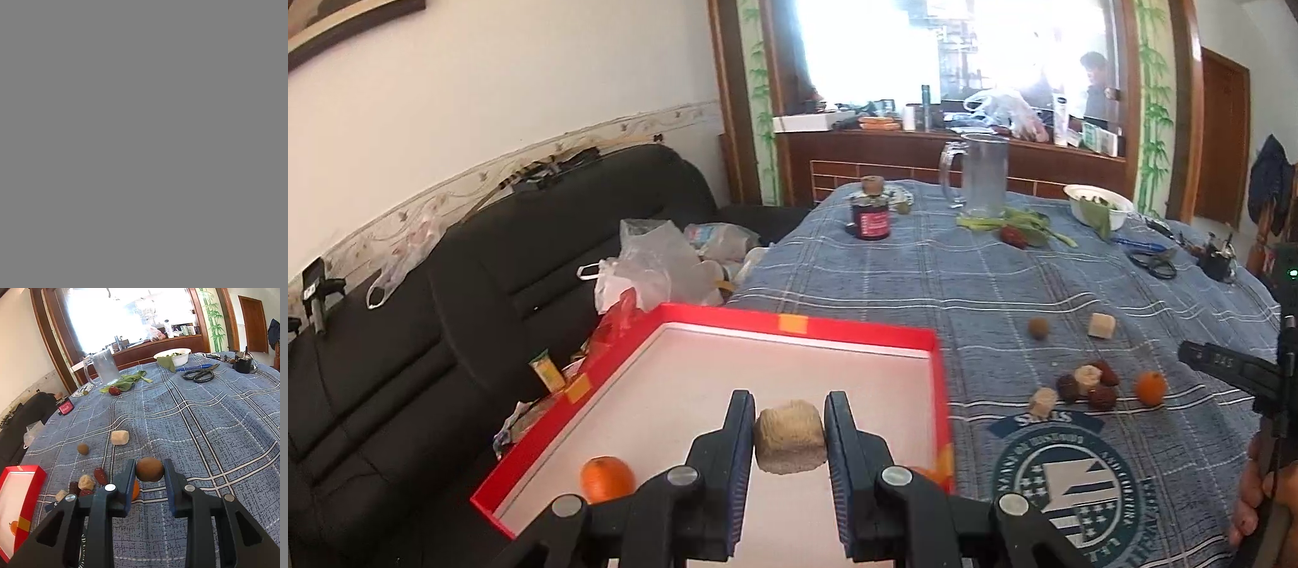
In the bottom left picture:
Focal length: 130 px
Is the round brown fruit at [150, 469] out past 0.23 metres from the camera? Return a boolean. false
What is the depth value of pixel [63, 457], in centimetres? I'd estimate 25.4 centimetres.
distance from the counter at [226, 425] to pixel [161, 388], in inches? Roughly 8.0 inches in a straight line.
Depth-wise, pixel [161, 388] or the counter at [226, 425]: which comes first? The counter at [226, 425] is closer to the camera.
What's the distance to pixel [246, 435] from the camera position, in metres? It's roughly 0.151 metres from the lens.
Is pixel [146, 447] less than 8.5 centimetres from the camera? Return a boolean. false
